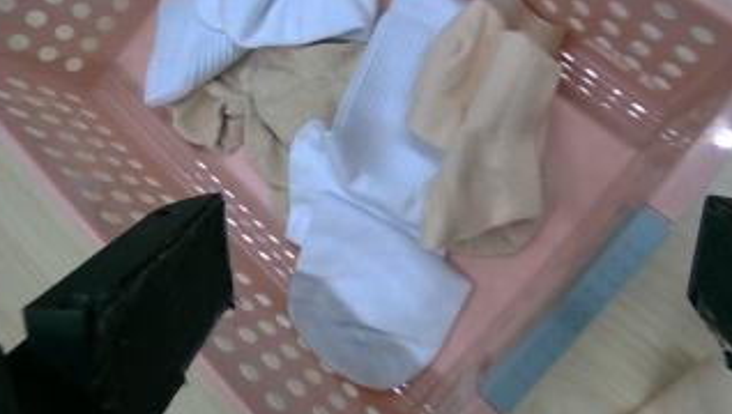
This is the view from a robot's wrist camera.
Q1. the depth at the surface at column 61, row 178?
A1. about 22.1 cm

Q2. the depth at the beige sock seen at column 491, row 136?
A2. about 20.7 cm

Q3. the depth at the white sock seen at column 371, row 240?
A3. about 24.0 cm

